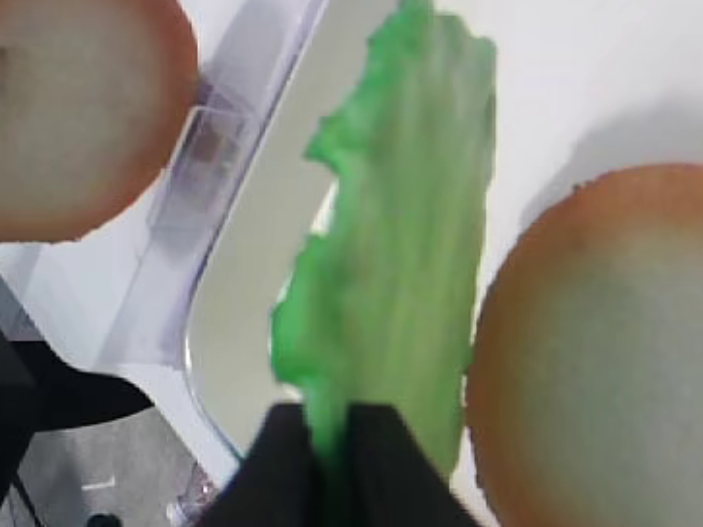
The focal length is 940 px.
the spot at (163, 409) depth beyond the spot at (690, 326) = 5.7 in
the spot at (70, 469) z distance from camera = 82.1 in
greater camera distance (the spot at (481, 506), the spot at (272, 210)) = the spot at (272, 210)
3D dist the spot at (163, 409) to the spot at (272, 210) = 3.7 in
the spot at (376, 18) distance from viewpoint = 9.9 in
